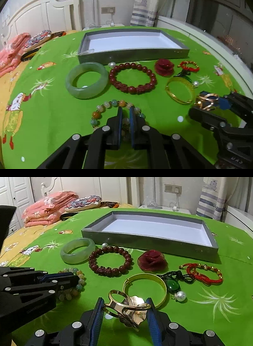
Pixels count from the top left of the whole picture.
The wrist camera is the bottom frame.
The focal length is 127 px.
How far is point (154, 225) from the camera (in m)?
0.34
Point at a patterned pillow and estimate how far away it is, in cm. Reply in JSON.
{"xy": [83, 203], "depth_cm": 97.8}
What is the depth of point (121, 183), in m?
1.11
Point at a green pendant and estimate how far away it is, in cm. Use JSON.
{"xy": [172, 286], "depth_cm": 16.3}
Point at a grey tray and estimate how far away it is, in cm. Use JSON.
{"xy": [149, 243], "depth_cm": 22.9}
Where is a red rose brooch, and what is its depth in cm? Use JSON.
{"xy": [152, 260], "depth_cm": 19.1}
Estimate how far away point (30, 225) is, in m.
1.25
